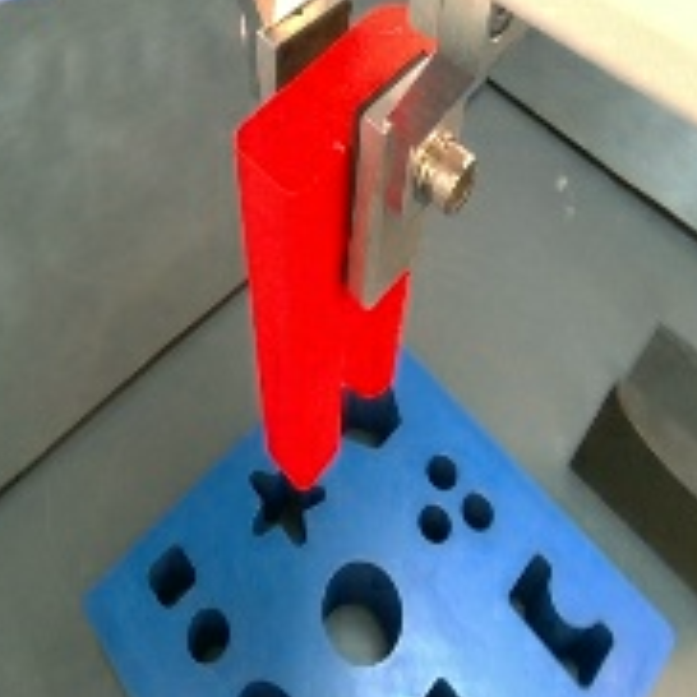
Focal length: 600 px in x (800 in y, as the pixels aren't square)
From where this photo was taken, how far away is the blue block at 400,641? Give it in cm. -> About 31.8 cm from the camera.
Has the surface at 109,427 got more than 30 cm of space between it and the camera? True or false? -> True
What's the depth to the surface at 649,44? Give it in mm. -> It's 68 mm away.
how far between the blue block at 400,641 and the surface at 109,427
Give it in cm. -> About 23.5 cm.
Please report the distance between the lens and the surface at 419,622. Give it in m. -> Estimated at 0.324 m.
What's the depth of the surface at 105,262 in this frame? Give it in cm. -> 41.4 cm or so.
